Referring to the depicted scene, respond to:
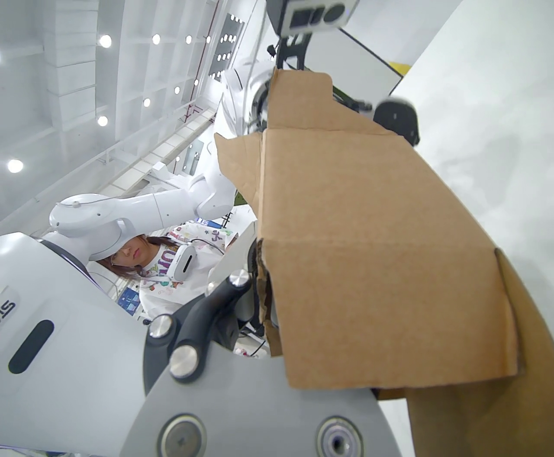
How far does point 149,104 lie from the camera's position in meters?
5.220

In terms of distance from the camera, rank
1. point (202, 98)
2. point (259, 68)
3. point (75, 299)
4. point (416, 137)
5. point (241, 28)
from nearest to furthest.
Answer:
point (416, 137) < point (259, 68) < point (75, 299) < point (241, 28) < point (202, 98)

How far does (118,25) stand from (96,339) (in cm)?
552.4

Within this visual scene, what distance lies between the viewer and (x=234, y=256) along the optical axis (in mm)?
99

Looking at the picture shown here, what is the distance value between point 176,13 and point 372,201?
22.165 ft

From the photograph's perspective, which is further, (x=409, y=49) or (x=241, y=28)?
(x=241, y=28)

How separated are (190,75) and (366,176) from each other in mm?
7678

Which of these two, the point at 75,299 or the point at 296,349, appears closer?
the point at 296,349

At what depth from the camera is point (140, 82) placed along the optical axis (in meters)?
4.629

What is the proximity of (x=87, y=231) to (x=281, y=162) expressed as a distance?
48.8 centimetres

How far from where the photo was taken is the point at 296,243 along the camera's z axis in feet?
0.202

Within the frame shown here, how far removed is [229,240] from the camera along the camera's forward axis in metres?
0.964

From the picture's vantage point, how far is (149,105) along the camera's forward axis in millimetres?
5251

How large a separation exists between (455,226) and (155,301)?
3.128 feet

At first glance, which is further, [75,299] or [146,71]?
[146,71]

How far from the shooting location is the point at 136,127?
17.237 ft

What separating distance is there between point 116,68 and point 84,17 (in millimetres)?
935

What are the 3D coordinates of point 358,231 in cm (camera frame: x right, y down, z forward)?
(2.9, 0.4, 6.5)

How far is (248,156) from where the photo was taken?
0.424ft

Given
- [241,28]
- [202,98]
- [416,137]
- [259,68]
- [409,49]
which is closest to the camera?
[416,137]

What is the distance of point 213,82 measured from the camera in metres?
6.356

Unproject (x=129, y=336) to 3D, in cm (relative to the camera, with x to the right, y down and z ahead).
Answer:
(-24.9, 20.9, 35.4)

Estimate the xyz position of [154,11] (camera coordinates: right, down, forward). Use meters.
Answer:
(-2.359, -4.311, 3.917)
